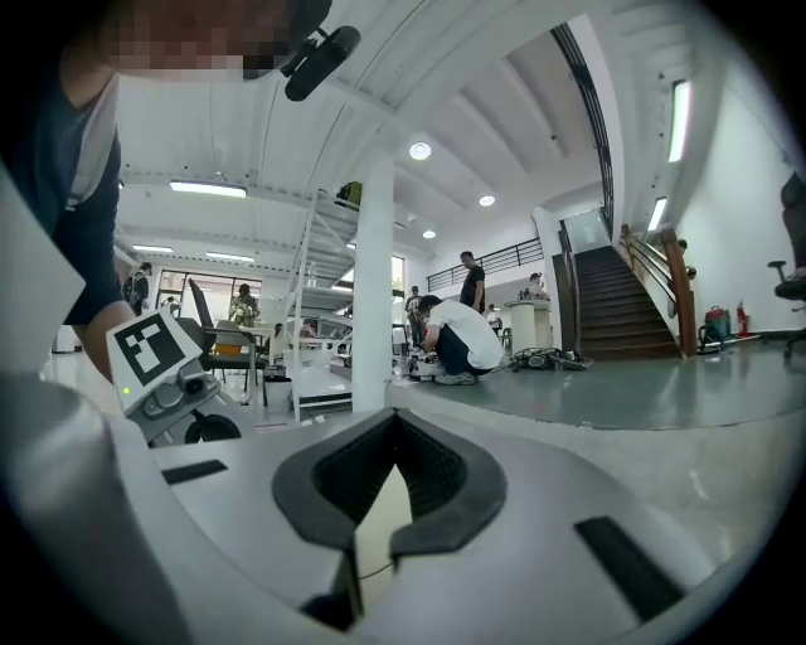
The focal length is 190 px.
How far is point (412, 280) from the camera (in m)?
8.664
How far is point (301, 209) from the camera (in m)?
2.694
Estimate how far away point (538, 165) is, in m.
4.567
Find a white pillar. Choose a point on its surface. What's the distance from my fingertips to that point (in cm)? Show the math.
Where the fingertips would meet: at (390, 407), depth: about 10.7 cm
White pillar: at (372, 290), depth: about 147.3 cm
Ahead = object depth - fingertip depth = 147.3 - 10.7 = 136.6 cm
Right of the fingertips: about -22.6 cm
Down from the fingertips: about -26.7 cm
Straight-line distance = sqrt(ahead^2 + right^2 + down^2) = sqrt(136.6^2 + (-22.6)^2 + (-26.7)^2) = 141.0 cm
